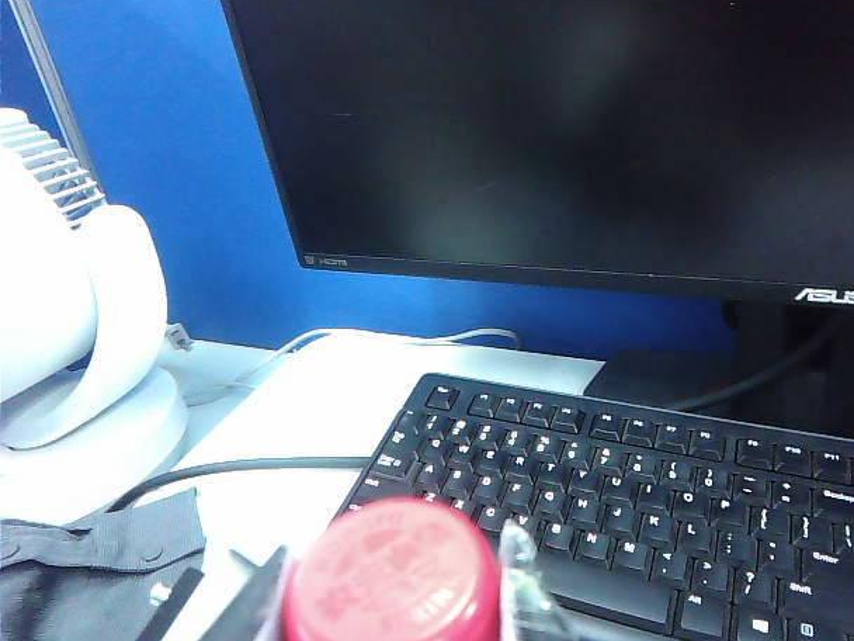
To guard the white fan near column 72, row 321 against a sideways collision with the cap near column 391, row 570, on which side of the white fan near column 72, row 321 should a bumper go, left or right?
right
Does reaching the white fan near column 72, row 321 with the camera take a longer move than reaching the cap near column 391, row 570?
yes
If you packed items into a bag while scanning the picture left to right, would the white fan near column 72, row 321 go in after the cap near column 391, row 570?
no
